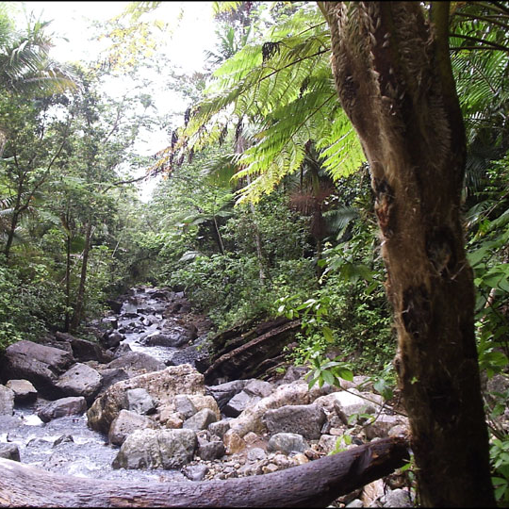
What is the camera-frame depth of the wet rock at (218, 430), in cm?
528.5
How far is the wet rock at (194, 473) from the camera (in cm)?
437.5
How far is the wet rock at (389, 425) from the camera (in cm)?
383.4
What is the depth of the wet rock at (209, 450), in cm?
471.1
